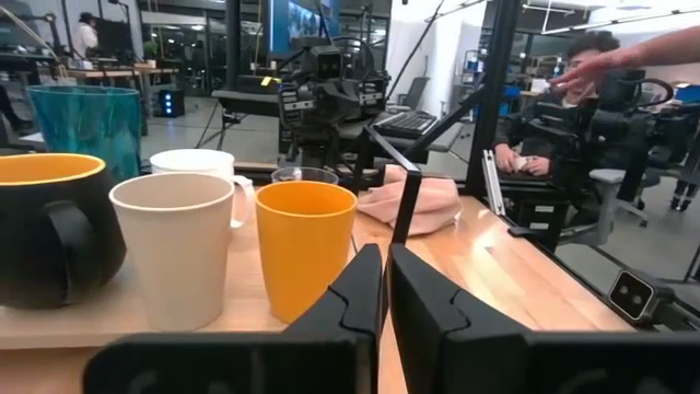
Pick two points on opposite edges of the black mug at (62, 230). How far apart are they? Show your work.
Real size ≈ 12.4 cm
Edges: (62, 153), (62, 305)
Apparent size = 305 - 153 = 152 px
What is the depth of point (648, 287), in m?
0.377
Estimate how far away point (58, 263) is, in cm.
25.0
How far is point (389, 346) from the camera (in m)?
0.325
